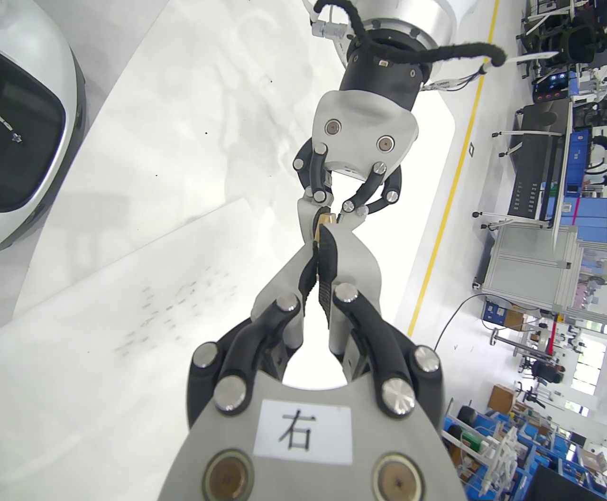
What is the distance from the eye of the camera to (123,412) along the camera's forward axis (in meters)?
0.240

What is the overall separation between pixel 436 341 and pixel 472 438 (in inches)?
58.46

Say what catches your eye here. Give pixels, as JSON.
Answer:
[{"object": "small brass lock", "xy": [327, 219]}]

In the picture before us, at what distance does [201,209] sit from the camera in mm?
272

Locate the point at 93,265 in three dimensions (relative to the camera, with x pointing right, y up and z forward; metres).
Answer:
(-0.228, -0.027, 0.221)

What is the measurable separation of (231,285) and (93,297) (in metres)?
0.149

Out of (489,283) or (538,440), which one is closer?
(489,283)

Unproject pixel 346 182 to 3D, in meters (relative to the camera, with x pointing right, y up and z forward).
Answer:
(0.068, 0.102, 0.396)

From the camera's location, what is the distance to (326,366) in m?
0.423

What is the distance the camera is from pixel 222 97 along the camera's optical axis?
10.61 inches

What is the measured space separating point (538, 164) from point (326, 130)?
3426 mm

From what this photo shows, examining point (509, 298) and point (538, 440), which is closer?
point (509, 298)

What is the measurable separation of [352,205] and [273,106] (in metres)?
0.224

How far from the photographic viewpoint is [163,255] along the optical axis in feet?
0.831

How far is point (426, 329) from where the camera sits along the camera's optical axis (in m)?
2.174

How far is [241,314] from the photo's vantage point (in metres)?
0.314

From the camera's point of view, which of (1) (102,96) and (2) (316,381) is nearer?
(2) (316,381)

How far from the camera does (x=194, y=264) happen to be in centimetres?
27.3
